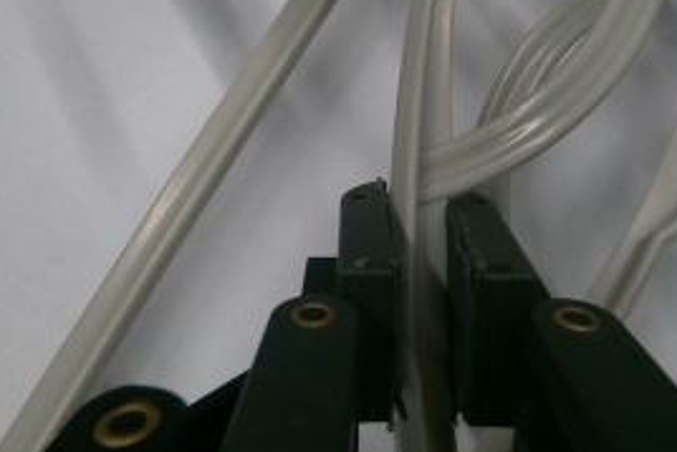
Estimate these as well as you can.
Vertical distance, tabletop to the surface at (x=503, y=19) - 0.0 cm
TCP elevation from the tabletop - 2.8 cm
